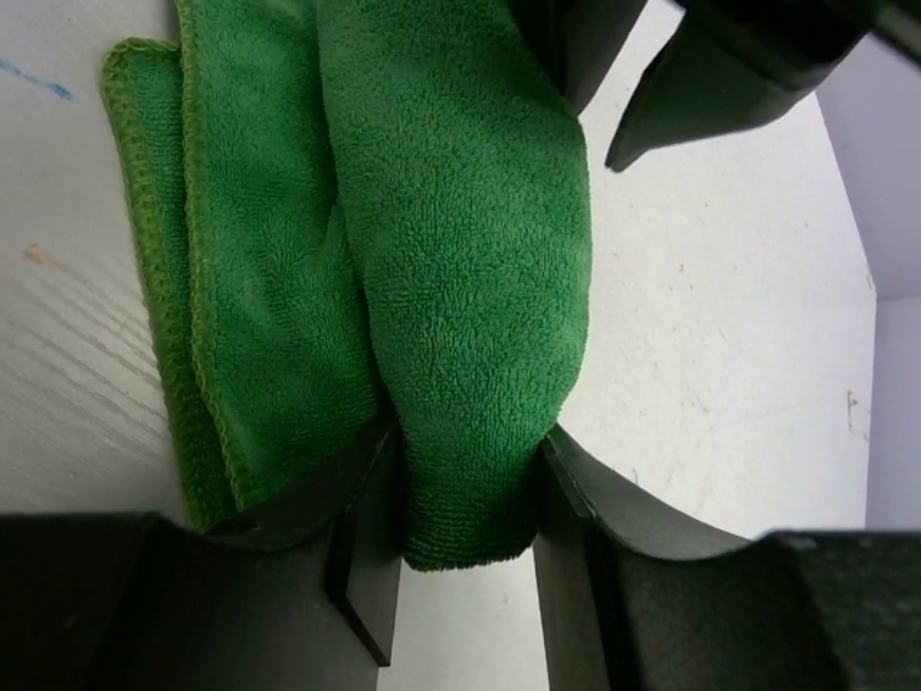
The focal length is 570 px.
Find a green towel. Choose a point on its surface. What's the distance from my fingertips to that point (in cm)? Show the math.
Where the fingertips would meet: at (466, 422), depth ~ 14.9 cm
Green towel: at (356, 173), depth ~ 12.9 cm
Forward = object depth - fingertip depth = 12.9 - 14.9 = -2.0 cm
Right of the fingertips ~ -2.5 cm
Down from the fingertips ~ -5.9 cm
Distance = sqrt(forward**2 + right**2 + down**2) = sqrt((-2.0)**2 + (-2.5)**2 + (-5.9)**2) = 6.7 cm
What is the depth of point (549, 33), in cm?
11.5
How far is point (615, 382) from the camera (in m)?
0.260
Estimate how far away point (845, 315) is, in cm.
61.8
